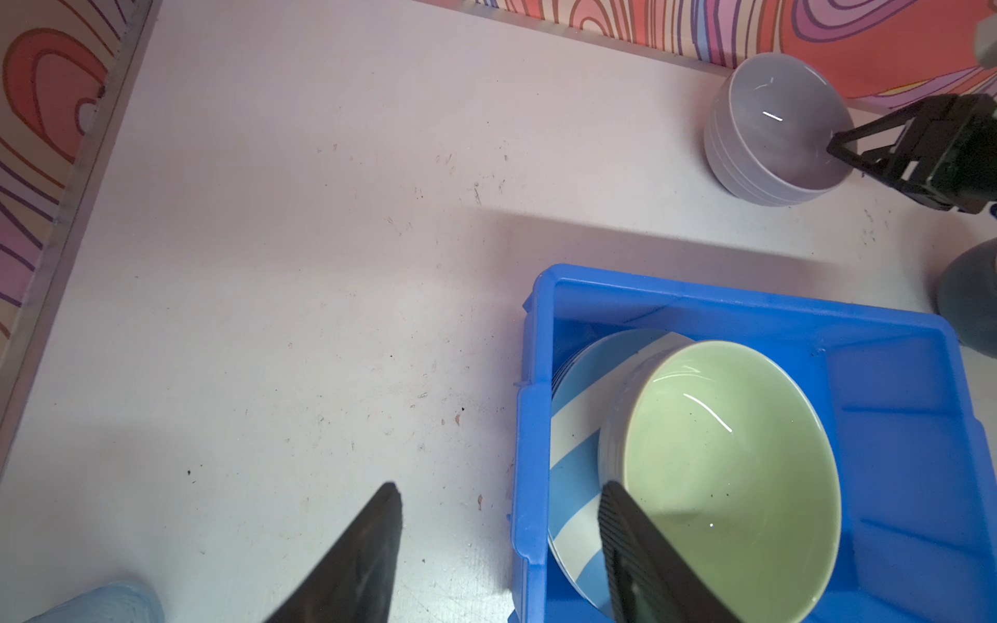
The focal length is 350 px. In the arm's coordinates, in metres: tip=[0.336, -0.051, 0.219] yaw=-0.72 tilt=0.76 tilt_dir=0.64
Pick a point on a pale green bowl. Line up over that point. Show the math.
Pale green bowl: at (714, 446)
Going straight down, the gripper lands at: (449, 443)
Error right in the image ≈ 0.201 m
Error up in the image ≈ -0.003 m
Image right, in the arm's axes = (cos(yaw), sin(yaw)) = (cos(-0.72), sin(-0.72)) = (0.752, -0.659)
Image up, in the arm's axes = (-sin(yaw), cos(yaw)) = (0.659, 0.752)
Move = error right × image right + error up × image up = 0.201 × (0.752, -0.659) + (-0.003) × (0.659, 0.752) = (0.149, -0.135) m
Target = tip + move = (0.336, -0.051) + (0.149, -0.135) = (0.485, -0.186) m
Distance to move = √(0.149² + (-0.135)²) = 0.201 m
Lined up to begin with (within 0.02 m)? 0.201 ≥ 0.02, so no
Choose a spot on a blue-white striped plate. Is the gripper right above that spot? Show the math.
Blue-white striped plate: at (587, 383)
Going straight down, the gripper lands at: (449, 443)
Error right in the image ≈ 0.101 m
Error up in the image ≈ 0.042 m
Image right, in the arm's axes = (cos(yaw), sin(yaw)) = (cos(-0.72), sin(-0.72)) = (0.752, -0.659)
Image up, in the arm's axes = (-sin(yaw), cos(yaw)) = (0.659, 0.752)
Move = error right × image right + error up × image up = 0.101 × (0.752, -0.659) + 0.042 × (0.659, 0.752) = (0.104, -0.035) m
Target = tip + move = (0.336, -0.051) + (0.104, -0.035) = (0.440, -0.086) m
Distance to move = √(0.104² + (-0.035)²) = 0.110 m
Lined up (within 0.02 m)? 0.110 ≥ 0.02, so no
